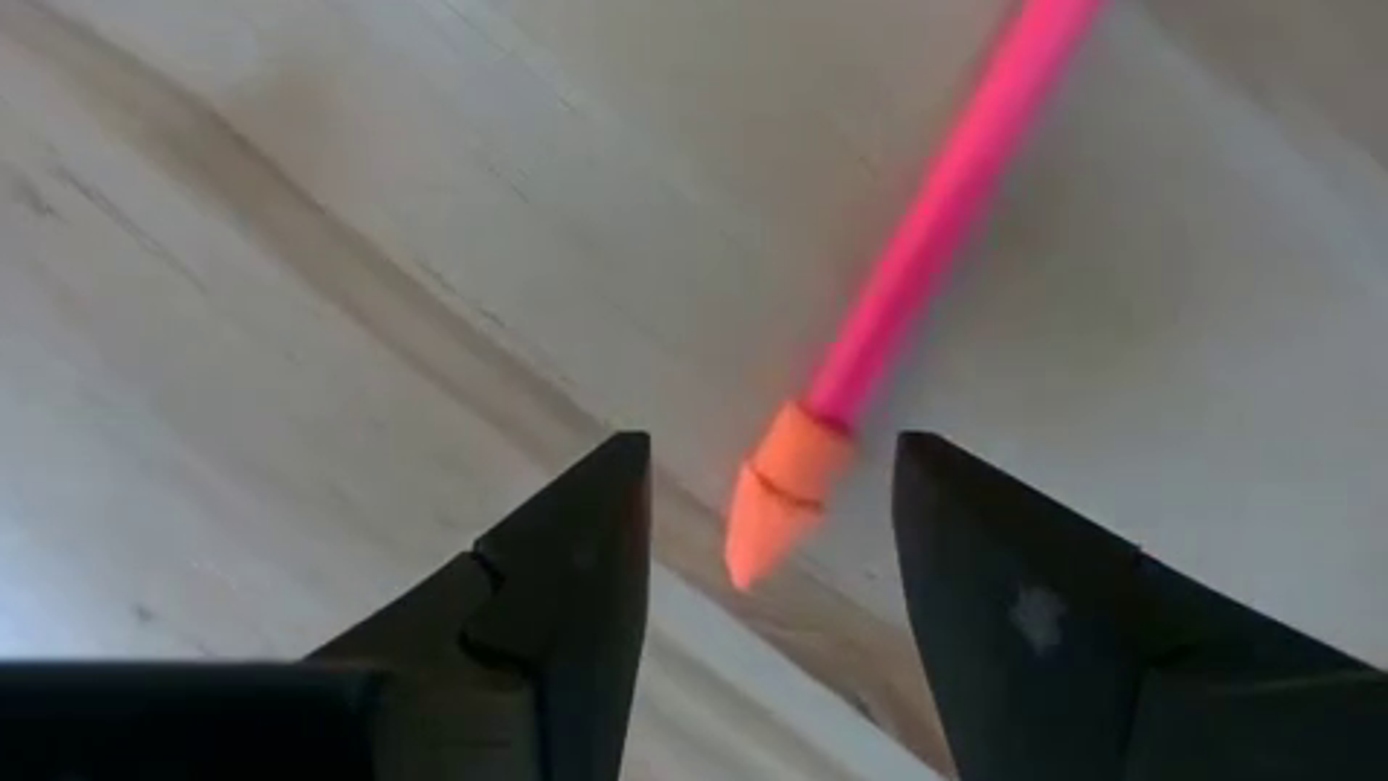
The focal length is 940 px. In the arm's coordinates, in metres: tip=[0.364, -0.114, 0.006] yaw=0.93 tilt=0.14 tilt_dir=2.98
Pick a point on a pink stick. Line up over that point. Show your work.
Pink stick: pixel (1035, 47)
Going straight down, the gripper lands at: (788, 440)
Gap right in the image ≈ 0.028 m
Gap up in the image ≈ 0.050 m
Image right, in the arm's axes = (cos(yaw), sin(yaw)) = (cos(0.93), sin(0.93)) = (0.598, 0.802)
Image up, in the arm's axes = (-sin(yaw), cos(yaw)) = (-0.802, 0.598)
Move = gap right * image right + gap up * image up = 0.028 * (0.598, 0.802) + 0.050 * (-0.802, 0.598) = (-0.023, 0.052) m
Goal = tip + move = (0.364, -0.114) + (-0.023, 0.052) = (0.341, -0.062) m
Distance to move = sqrt((-0.023)^2 + 0.052^2) = 0.057 m
Lined up already (within 0.02 m)? 0.057 >= 0.02, so no
